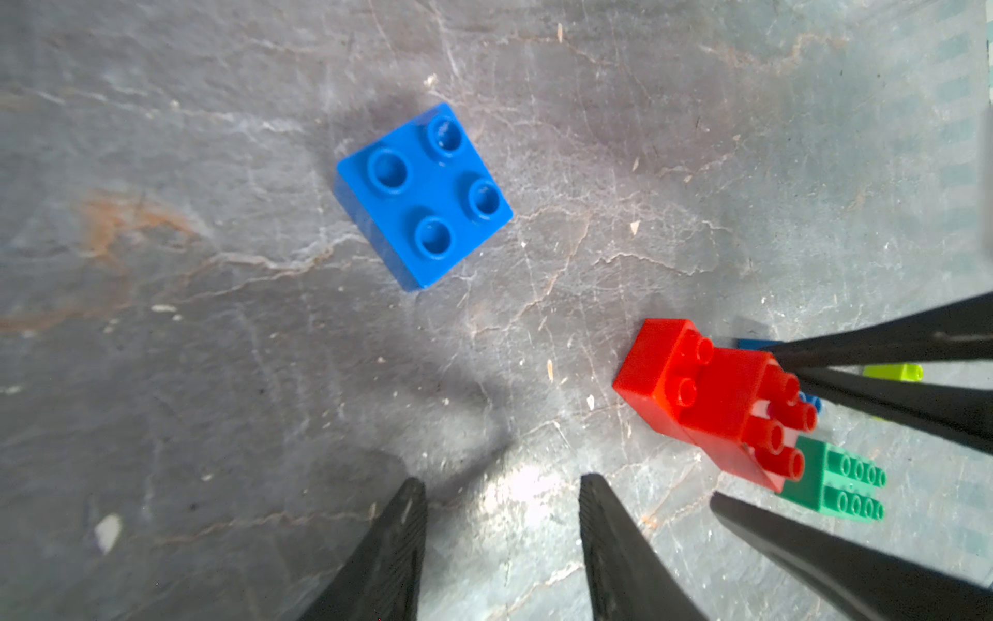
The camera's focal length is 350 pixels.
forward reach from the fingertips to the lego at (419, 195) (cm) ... 2.1
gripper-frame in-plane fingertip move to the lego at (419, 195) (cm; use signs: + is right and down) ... [-1.9, -7.2]
